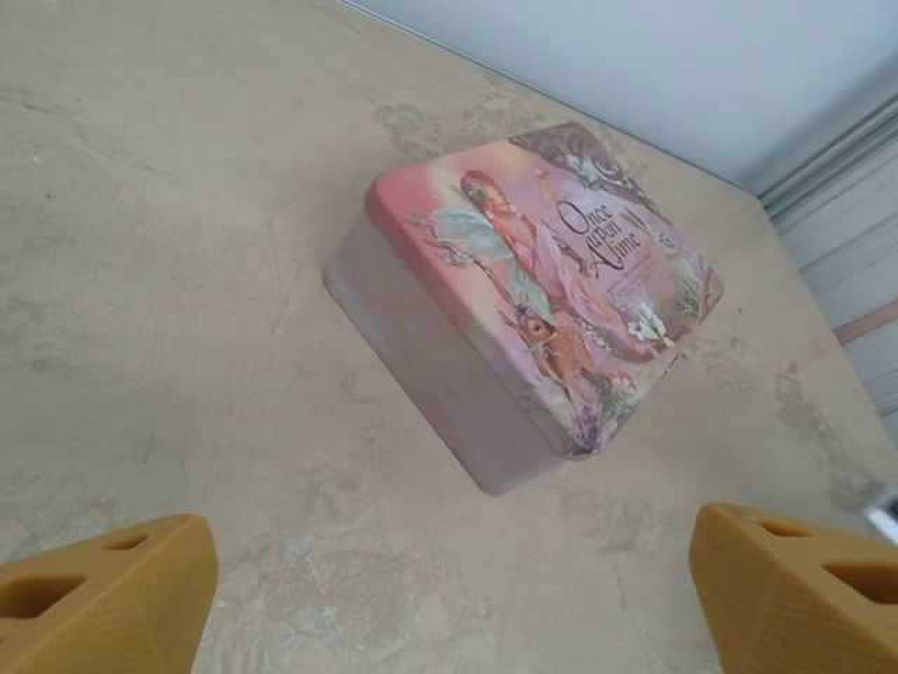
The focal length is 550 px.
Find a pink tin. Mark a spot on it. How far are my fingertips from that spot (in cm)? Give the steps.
Where the fingertips would meet: at (455, 541), depth ≈ 9.3 cm
Pink tin: at (519, 284), depth ≈ 29.2 cm
Ahead = object depth − fingertip depth = 29.2 − 9.3 = 19.9 cm
Right of the fingertips ≈ 3.8 cm
Down from the fingertips ≈ -6.3 cm
Straight-line distance = √(ahead² + right² + down²) = √(19.9² + 3.8² + (-6.3)²) = 21.2 cm
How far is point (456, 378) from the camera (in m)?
0.294
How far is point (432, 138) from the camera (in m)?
0.474
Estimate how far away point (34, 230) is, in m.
0.263
